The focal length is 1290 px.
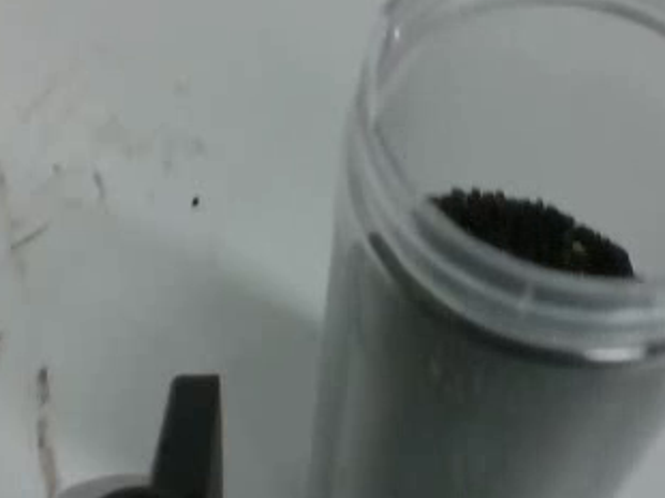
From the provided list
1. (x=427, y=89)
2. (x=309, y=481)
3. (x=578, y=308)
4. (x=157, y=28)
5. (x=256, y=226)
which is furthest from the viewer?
(x=157, y=28)

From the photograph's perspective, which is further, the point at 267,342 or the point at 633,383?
the point at 267,342

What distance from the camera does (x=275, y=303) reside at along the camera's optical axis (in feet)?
1.159

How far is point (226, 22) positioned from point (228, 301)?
9.8 centimetres

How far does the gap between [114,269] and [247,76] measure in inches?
3.01

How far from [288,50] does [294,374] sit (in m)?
0.109

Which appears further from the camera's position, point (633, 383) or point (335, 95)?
point (335, 95)

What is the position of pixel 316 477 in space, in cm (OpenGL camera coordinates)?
(-0.4, -5.6, -31.7)

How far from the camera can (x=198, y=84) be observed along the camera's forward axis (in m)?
0.389

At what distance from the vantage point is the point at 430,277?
176 mm

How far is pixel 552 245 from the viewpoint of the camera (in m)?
0.239

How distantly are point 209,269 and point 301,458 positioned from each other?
0.061m

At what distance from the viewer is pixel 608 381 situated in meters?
0.184

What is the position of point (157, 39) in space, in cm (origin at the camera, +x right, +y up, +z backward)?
(-5.3, 6.4, -39.7)

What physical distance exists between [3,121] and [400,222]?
22.9 centimetres

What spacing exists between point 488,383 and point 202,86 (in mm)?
222

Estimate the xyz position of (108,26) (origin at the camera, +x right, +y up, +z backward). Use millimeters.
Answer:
(-69, 68, -398)

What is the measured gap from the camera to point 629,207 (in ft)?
0.747

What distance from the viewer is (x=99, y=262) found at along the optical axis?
356 mm

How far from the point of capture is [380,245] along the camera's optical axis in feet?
0.597

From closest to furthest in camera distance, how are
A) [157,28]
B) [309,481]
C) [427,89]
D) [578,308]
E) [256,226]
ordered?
[578,308]
[427,89]
[309,481]
[256,226]
[157,28]

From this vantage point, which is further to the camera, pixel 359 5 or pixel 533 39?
pixel 359 5

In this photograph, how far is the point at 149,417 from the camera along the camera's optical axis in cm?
33.4
